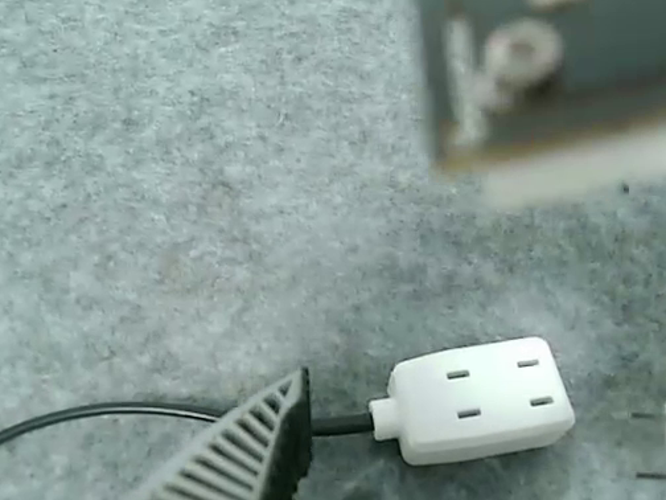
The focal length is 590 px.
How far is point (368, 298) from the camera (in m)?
0.202
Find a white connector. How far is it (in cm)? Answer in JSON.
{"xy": [485, 400], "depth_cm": 16.9}
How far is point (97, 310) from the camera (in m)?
0.187
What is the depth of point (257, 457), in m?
0.097
